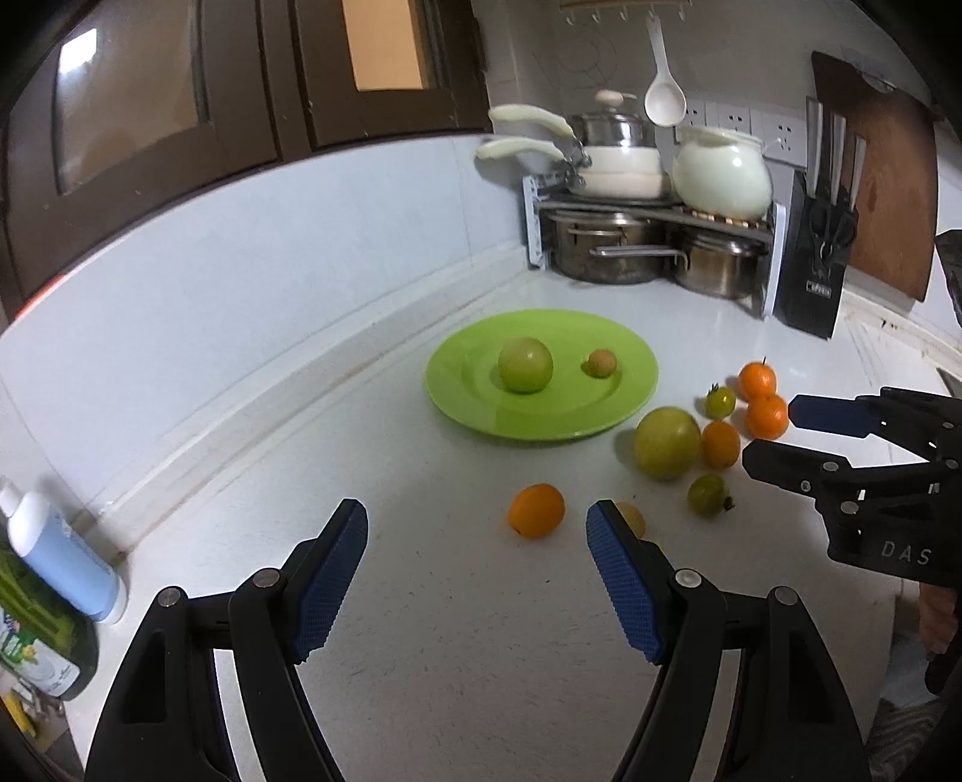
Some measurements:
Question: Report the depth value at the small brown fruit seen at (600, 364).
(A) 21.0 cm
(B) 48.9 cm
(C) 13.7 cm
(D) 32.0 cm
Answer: D

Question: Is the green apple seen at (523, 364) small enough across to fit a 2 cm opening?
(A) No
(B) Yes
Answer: A

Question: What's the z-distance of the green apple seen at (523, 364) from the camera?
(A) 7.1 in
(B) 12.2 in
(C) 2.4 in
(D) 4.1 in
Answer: B

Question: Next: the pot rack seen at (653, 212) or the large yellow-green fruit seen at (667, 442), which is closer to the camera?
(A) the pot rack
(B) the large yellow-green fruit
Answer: B

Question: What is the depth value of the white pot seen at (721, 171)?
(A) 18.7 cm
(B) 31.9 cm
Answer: B

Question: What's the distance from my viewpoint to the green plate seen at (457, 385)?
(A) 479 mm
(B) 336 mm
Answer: B

